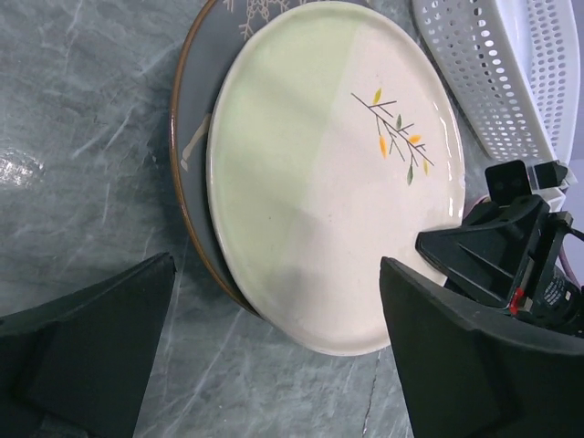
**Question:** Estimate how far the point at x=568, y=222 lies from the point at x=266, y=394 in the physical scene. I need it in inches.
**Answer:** 10.4 in

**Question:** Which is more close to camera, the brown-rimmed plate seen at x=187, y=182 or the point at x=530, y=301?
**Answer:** The brown-rimmed plate seen at x=187, y=182

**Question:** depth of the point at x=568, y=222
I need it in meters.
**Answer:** 0.276 m

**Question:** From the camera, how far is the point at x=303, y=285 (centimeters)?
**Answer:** 20.0 cm

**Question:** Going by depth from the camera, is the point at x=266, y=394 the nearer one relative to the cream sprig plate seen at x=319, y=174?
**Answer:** No

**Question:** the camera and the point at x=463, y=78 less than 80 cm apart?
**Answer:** Yes

